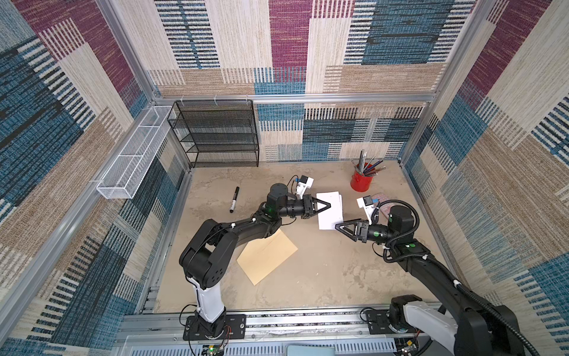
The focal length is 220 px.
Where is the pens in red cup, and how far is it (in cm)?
(367, 168), 106.9 cm
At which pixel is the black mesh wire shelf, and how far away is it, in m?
(210, 131), 1.109 m
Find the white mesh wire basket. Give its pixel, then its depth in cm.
(123, 178), 71.6 cm
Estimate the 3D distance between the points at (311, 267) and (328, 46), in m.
0.826
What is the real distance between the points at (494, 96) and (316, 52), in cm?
59.4
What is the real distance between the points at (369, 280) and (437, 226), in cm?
43.3
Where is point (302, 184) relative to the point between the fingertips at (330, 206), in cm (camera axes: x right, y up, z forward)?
-9.7, 7.7, 0.6
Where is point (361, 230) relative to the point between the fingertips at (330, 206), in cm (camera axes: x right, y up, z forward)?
7.6, -6.5, -9.8
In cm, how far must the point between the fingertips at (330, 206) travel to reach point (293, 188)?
14.4
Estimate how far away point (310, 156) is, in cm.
124.8
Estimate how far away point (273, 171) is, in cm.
120.1
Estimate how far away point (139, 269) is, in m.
0.855
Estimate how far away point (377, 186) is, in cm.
112.7
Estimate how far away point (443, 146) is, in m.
0.945
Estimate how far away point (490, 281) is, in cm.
74.6
